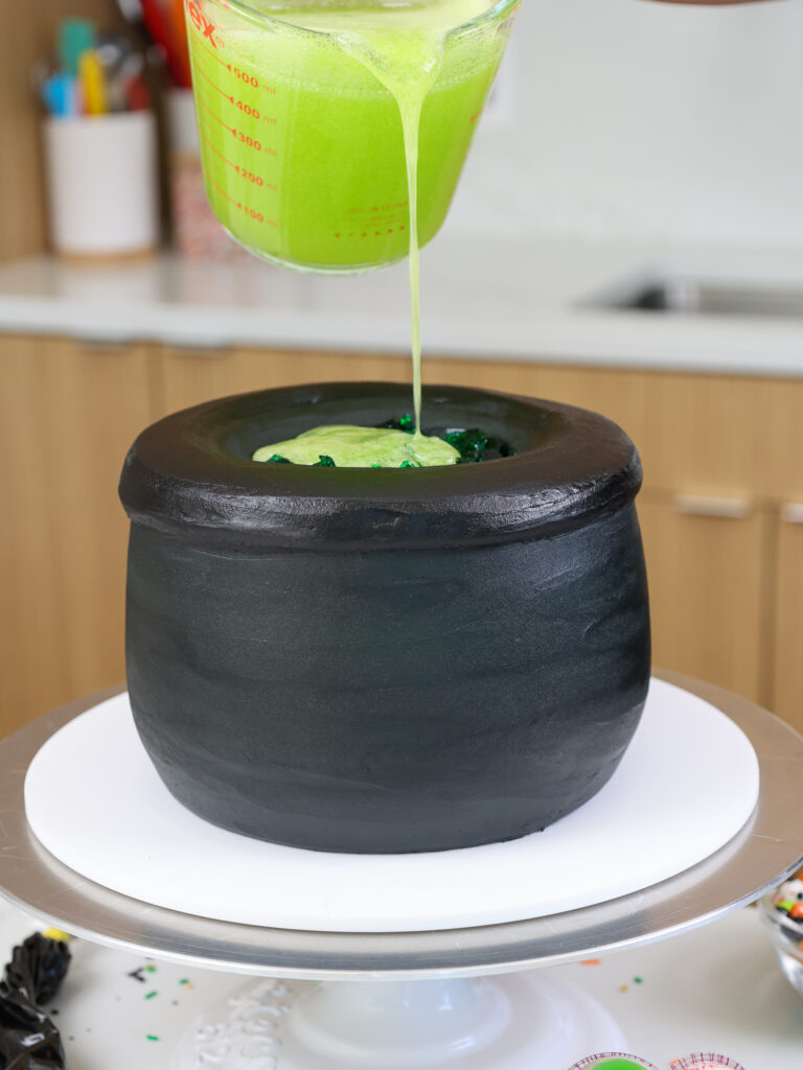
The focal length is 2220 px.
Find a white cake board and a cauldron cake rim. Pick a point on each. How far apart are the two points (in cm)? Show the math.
White cake board: at (394, 893), depth ≈ 78.8 cm
Cauldron cake rim: at (372, 502), depth ≈ 78.0 cm
Difference across the image ≈ 13.9 cm
Depth difference = 78.8 − 78.0 = 0.8 cm
Total distance = √(difference across the image² + depth difference²) = √(13.9² + 0.8²) = 13.9 cm
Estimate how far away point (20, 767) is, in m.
0.872
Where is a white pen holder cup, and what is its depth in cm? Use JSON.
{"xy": [102, 184], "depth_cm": 163.5}
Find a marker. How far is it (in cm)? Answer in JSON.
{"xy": [93, 84], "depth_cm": 161.3}
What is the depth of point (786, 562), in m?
1.348
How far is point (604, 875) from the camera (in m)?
0.795
